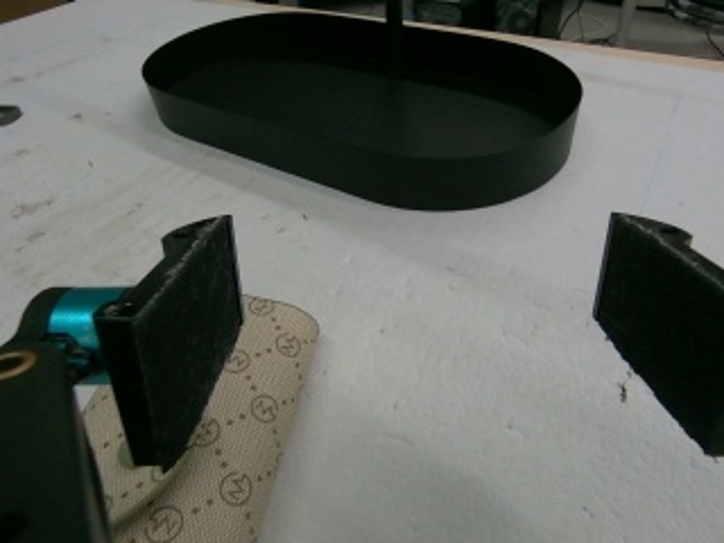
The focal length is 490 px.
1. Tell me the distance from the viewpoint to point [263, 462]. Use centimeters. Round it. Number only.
14
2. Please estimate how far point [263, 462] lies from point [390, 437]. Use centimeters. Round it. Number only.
4
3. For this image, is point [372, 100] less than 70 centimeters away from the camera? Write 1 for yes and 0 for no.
1
